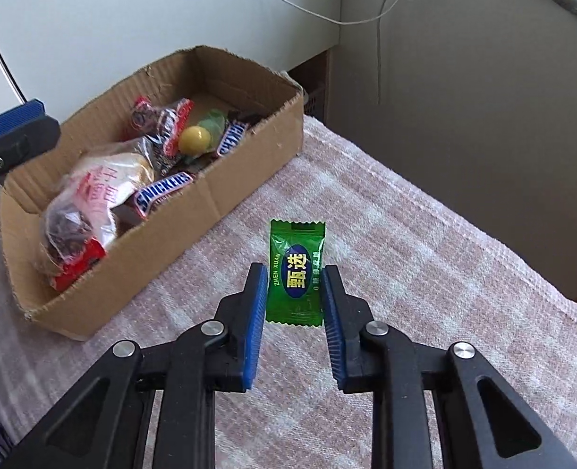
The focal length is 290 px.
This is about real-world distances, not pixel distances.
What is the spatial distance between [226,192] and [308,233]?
0.092m

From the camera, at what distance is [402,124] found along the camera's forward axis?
24.35 inches

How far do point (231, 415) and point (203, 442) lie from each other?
134mm

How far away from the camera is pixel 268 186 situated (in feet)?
0.773

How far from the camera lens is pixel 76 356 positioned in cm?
16.7

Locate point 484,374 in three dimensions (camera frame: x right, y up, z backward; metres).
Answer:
(0.051, -0.039, -0.058)

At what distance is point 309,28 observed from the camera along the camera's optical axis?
1.582ft

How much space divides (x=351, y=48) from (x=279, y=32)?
21.4 centimetres

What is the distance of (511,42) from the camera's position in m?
0.304

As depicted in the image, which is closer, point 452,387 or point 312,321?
point 452,387

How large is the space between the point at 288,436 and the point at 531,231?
0.716 metres

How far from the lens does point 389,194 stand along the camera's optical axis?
227mm

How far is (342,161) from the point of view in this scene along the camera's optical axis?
0.796 ft

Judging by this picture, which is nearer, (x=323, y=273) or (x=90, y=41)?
(x=323, y=273)

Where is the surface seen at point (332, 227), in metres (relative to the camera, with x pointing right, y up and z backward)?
(0.032, 0.005, -0.216)

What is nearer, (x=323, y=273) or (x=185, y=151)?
(x=323, y=273)

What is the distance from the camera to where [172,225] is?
6.77 inches
